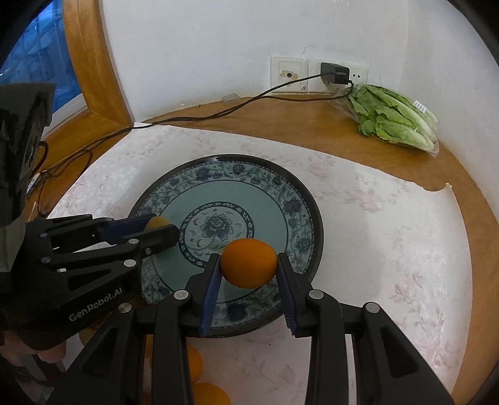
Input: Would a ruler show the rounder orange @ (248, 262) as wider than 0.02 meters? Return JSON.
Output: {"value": true}
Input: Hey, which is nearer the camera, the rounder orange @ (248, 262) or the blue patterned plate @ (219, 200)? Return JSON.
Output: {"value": "rounder orange"}
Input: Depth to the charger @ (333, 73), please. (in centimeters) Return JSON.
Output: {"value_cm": 28.6}
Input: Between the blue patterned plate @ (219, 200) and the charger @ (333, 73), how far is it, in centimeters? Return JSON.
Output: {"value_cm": 34.3}
